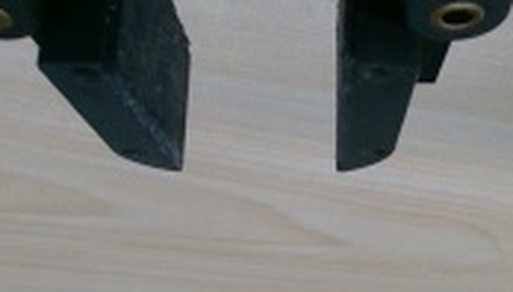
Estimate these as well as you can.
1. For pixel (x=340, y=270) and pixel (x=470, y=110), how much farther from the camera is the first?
5 cm
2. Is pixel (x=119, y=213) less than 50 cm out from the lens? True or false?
true
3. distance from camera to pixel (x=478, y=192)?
23 cm
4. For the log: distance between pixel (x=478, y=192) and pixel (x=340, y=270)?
7 cm
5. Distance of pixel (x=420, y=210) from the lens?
24 cm
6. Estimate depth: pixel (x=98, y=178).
23 cm
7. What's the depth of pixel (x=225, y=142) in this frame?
22 cm
